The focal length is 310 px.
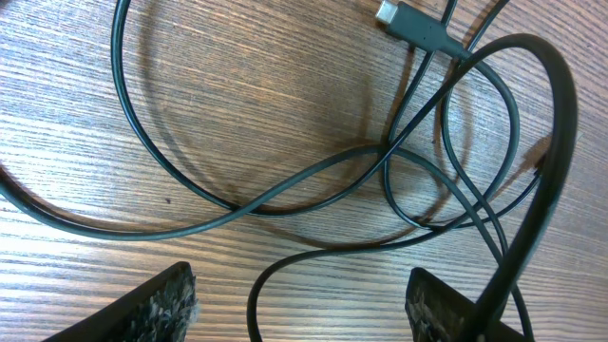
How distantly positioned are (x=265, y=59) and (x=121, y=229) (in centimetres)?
10.6

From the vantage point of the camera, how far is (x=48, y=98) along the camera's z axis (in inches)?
4.63

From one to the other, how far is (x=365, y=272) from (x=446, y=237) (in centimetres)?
6.0

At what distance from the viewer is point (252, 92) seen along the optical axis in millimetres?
136

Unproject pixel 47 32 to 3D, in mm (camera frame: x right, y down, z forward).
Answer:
(-92, -50, 109)

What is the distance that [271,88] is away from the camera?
0.137 metres

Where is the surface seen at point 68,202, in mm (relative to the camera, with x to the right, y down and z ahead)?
(-105, 14, 136)

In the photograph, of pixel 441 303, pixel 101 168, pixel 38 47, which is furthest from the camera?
pixel 101 168

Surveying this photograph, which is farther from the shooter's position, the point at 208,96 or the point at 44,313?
the point at 44,313

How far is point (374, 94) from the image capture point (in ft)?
0.494

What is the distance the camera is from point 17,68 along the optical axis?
0.112 m

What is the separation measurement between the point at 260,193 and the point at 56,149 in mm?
89

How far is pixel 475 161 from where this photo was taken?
18.5 centimetres

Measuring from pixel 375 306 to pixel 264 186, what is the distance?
0.130 m

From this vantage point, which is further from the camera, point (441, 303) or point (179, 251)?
point (179, 251)

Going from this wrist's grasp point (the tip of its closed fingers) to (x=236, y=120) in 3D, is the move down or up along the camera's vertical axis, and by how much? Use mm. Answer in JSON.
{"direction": "up", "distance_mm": 57}

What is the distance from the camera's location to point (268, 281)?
18.5 centimetres

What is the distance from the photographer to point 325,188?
0.167 metres

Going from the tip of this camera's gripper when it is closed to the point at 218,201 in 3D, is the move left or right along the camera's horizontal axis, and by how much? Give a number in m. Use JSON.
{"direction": "left", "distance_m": 0.041}

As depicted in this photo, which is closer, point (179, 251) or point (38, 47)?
point (38, 47)

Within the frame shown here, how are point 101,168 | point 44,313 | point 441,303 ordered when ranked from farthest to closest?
point 44,313 → point 101,168 → point 441,303

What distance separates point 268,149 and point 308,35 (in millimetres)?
54

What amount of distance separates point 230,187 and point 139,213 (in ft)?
0.146

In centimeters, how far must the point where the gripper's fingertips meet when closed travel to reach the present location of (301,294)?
11.2

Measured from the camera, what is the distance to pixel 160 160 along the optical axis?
13.5 cm

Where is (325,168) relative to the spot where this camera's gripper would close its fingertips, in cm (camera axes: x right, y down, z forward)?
(1.2, -3.5, 6.6)

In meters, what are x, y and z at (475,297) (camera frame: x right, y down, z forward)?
(0.138, 0.102, 0.247)
